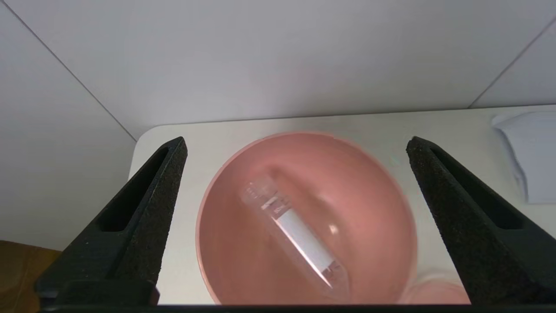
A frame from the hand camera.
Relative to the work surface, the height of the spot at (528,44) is 85 mm.
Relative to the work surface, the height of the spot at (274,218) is 51 mm.
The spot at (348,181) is 41 mm above the work surface.
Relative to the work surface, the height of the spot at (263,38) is 112 mm.
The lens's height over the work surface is 271 mm.
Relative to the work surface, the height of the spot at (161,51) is 107 mm.
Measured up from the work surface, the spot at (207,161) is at 0 mm.
